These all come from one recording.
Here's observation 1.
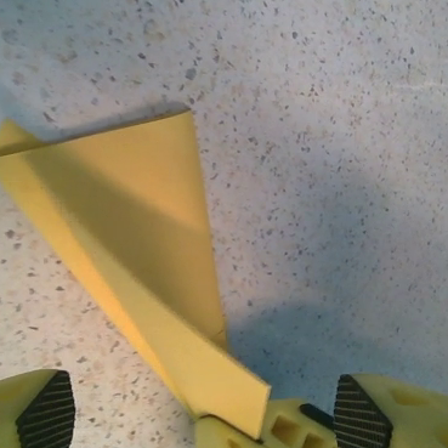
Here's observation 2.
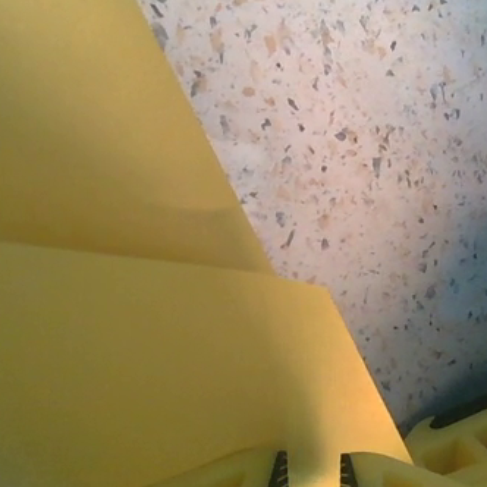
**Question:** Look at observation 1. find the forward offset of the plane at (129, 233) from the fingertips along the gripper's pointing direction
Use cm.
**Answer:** 8.2 centimetres

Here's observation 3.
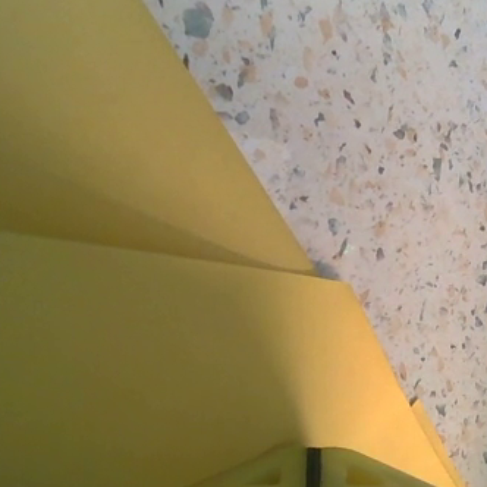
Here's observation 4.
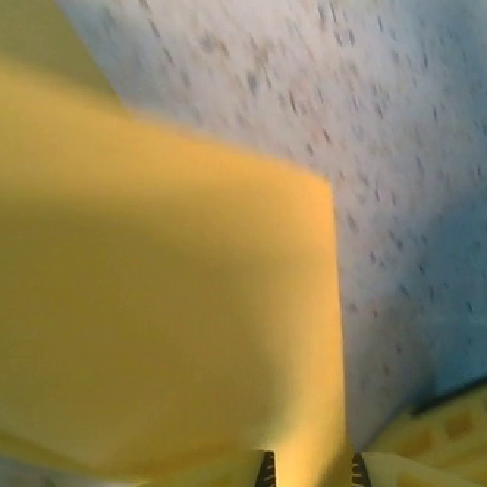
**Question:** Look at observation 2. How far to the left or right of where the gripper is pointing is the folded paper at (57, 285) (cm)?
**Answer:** left by 3.4 centimetres

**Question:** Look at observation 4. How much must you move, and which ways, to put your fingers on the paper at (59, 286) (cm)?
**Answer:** left by 4.0 centimetres, up by 3.0 centimetres, forward by 1.0 centimetres

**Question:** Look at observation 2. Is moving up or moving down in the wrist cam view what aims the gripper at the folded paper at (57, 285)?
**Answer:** up

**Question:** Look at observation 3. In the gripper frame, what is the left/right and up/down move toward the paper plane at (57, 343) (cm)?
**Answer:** left by 3.0 centimetres, up by 3.5 centimetres

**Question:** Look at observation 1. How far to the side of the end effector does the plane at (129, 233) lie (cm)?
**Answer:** left by 2.8 centimetres

